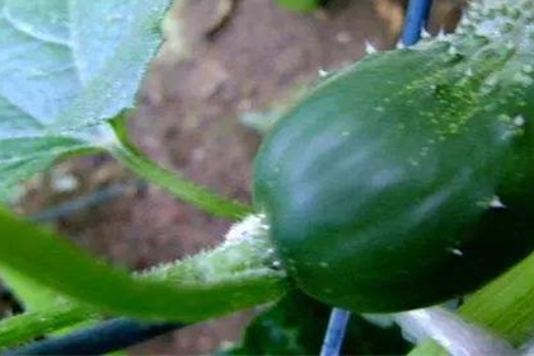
The hairy stem at <173, 179> — how wide is it in reality? Answer in mm. Number only.

4

What's the distance from my viewpoint to the short fat cucumber at <449, 139>? Answer in mm. Number only.

355

